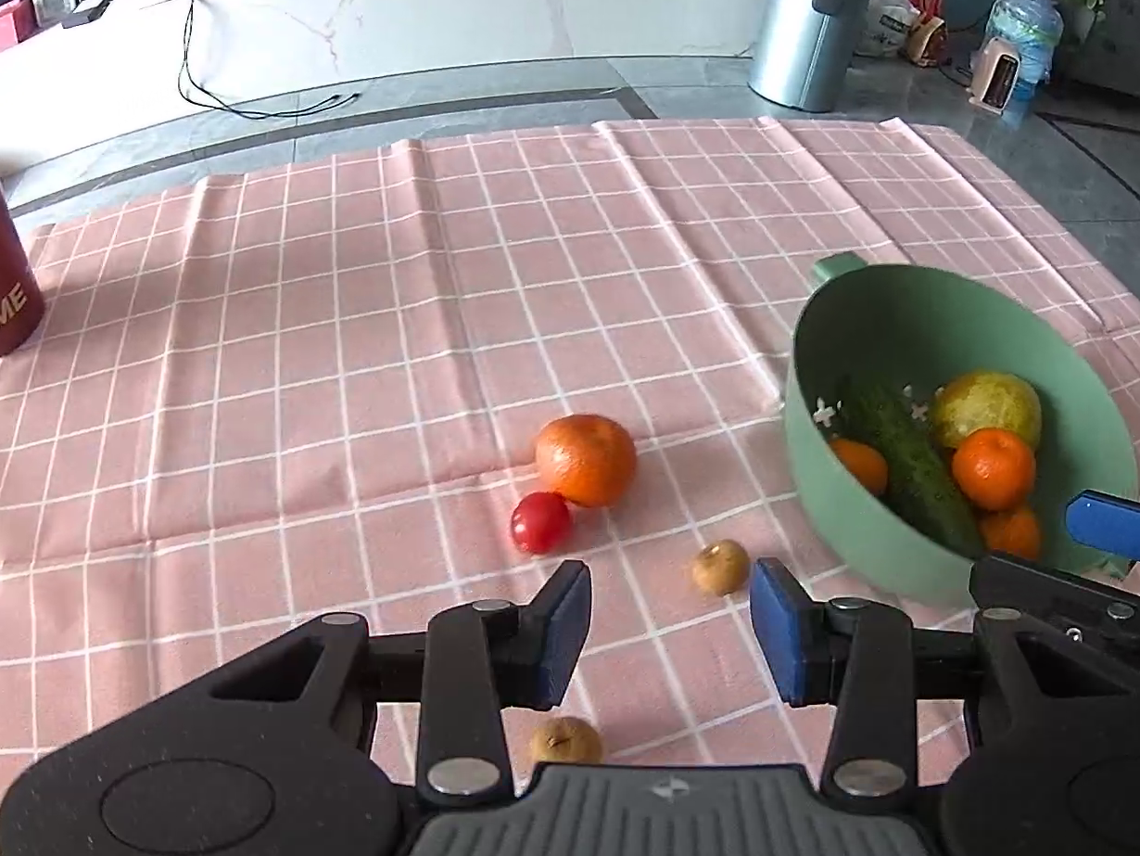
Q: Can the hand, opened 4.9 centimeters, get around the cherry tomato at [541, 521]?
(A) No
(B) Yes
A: (B)
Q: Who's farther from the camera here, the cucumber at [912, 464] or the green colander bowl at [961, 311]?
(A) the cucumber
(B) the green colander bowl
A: (B)
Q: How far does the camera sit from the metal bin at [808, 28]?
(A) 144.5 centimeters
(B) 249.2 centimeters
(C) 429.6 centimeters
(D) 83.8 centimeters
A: (A)
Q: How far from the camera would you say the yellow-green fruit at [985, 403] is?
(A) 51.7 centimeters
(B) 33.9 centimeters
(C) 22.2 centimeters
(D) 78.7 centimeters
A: (B)
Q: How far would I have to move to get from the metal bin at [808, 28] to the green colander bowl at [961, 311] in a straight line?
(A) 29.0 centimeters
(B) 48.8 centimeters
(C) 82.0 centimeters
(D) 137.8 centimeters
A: (D)
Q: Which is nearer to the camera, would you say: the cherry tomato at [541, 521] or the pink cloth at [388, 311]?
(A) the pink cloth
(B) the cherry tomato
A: (B)
